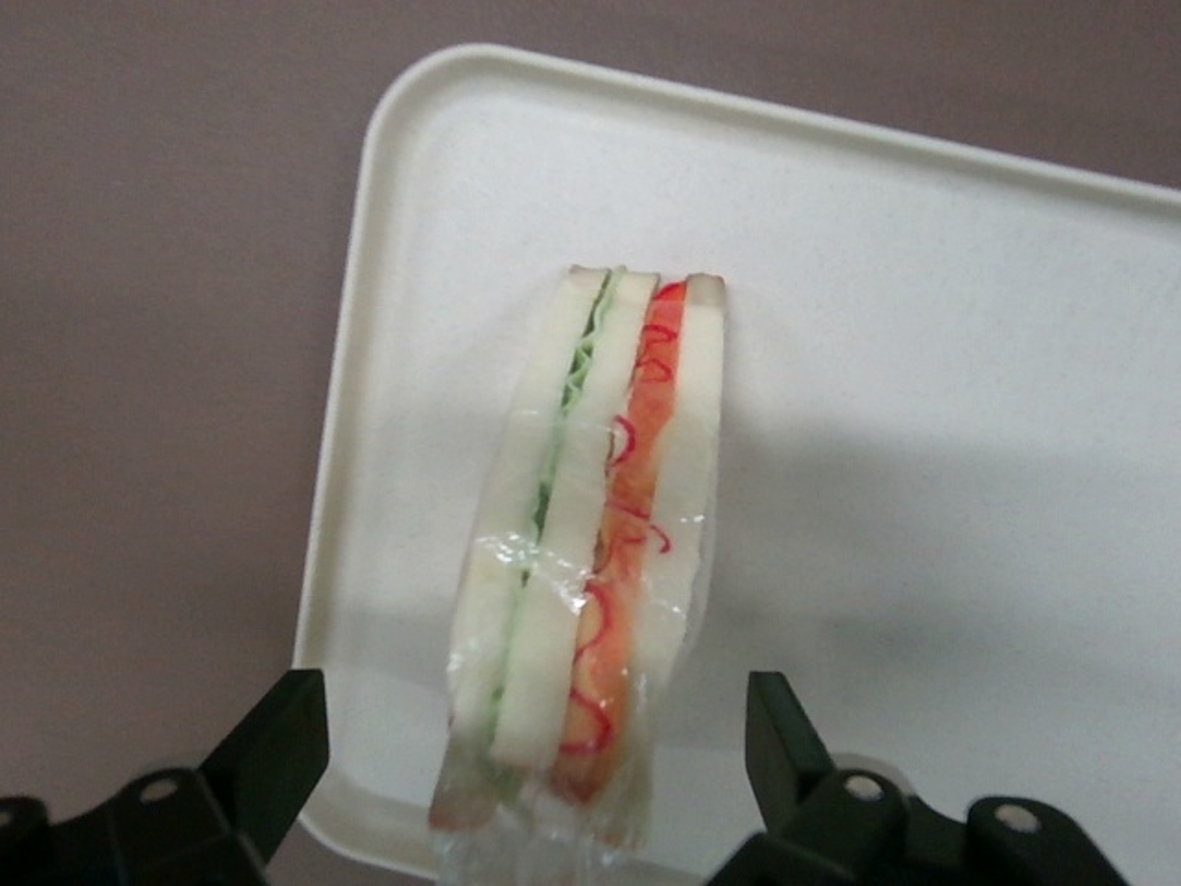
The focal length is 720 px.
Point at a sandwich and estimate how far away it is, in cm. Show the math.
Pixel: (587, 554)
Endpoints: (465, 566), (703, 596)
Apparent size = √((703 - 465)² + (596 - 566)²) = 240 px
True size ≈ 5.0 cm
Depth = focal length · true size / apparent size = 720 · 5.0 / 240 = 15.0 cm
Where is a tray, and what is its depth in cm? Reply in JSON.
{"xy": [921, 408], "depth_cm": 21.3}
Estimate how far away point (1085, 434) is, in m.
0.210
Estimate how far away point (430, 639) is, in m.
0.240
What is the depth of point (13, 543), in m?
0.253
